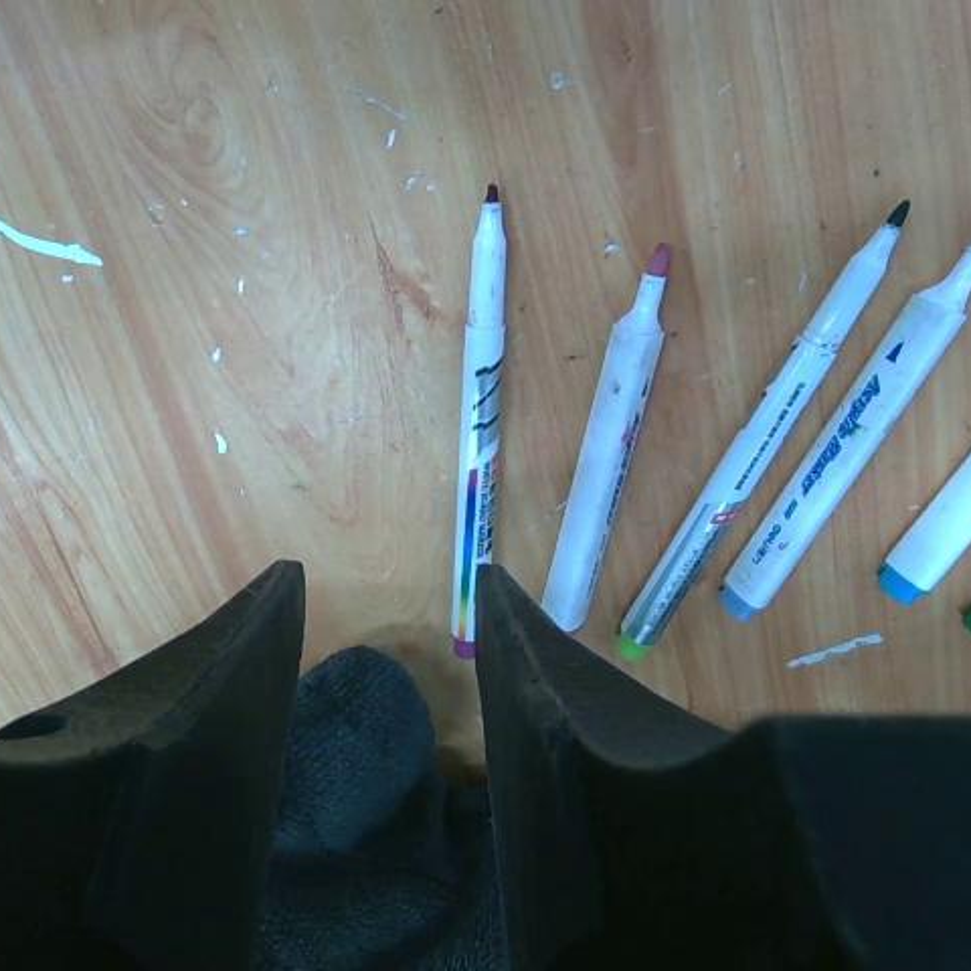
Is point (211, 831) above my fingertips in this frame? No.
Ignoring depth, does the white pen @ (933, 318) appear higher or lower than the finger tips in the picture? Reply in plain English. The white pen @ (933, 318) is higher in the picture.
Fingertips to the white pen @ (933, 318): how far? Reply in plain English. Straight-line range from the fingertips to the white pen @ (933, 318): 138 millimeters.
